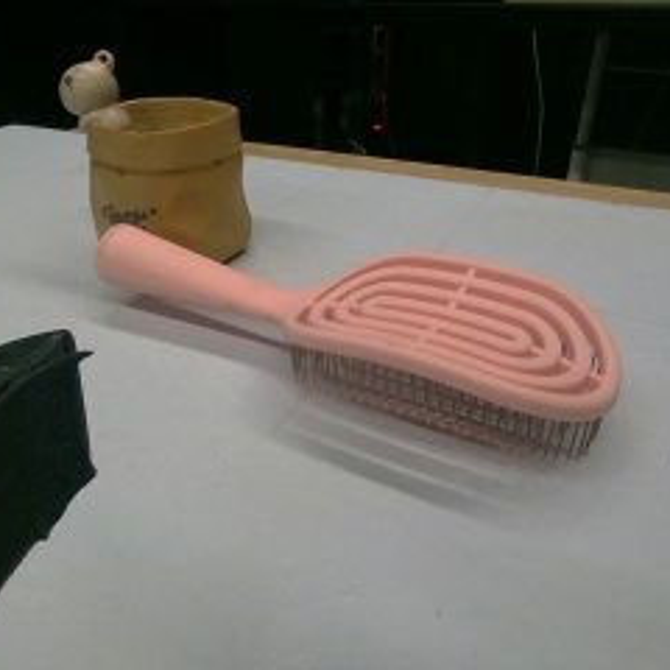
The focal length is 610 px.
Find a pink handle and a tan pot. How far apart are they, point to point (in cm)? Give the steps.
Pink handle: pixel (146, 263), depth ≈ 26.4 cm
Tan pot: pixel (166, 160), depth ≈ 28.1 cm
Gap across the image ≈ 5.0 cm
Depth gap = 28.1 - 26.4 = 1.7 cm
Distance = √(gap across the image² + depth gap²) = √(5.0² + 1.7²) = 5.3 cm
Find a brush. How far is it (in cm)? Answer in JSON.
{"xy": [445, 339], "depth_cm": 20.0}
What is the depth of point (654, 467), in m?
0.190
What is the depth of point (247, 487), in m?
0.190
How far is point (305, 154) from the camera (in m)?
0.573
